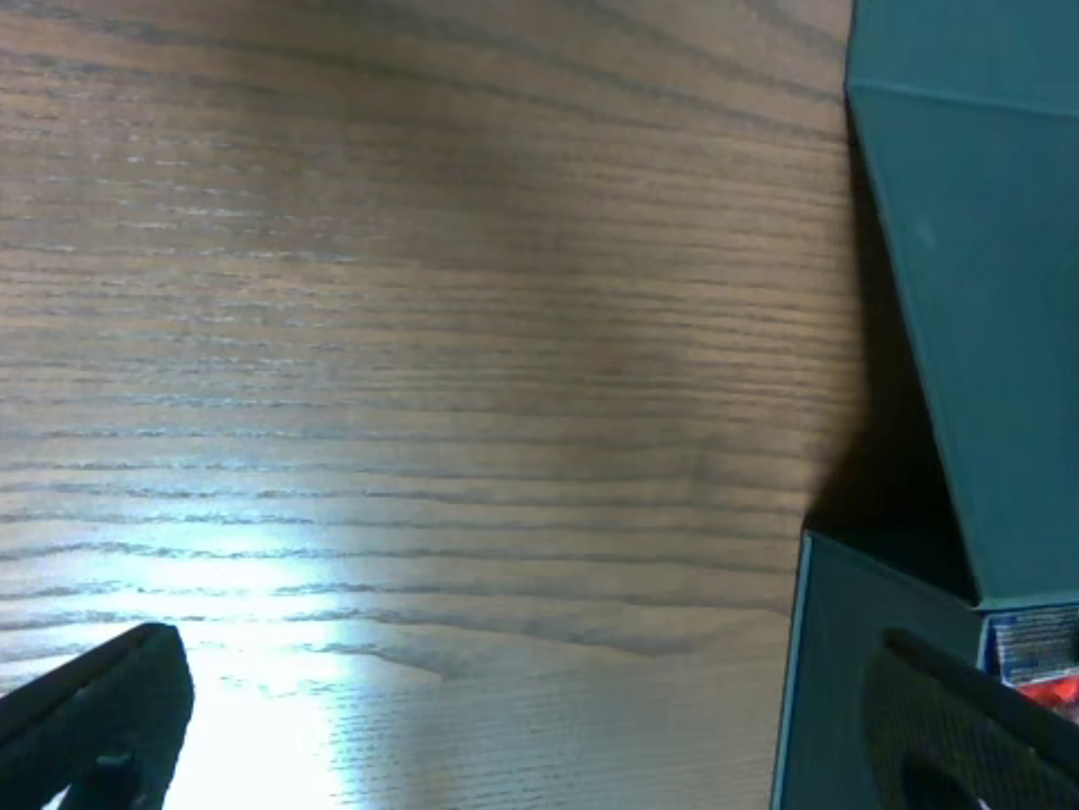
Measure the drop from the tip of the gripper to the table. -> around 0.149 meters
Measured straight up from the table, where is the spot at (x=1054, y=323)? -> around 0.045 meters
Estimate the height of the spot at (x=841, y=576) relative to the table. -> around 0.024 meters
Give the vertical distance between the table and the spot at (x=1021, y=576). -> around 0.082 meters
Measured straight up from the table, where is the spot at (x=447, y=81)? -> around 0.000 meters
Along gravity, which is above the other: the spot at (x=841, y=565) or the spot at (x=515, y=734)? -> the spot at (x=841, y=565)
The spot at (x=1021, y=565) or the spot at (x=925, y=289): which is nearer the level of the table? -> the spot at (x=925, y=289)
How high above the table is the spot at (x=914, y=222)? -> around 0.028 meters
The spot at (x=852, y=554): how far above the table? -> around 0.029 meters
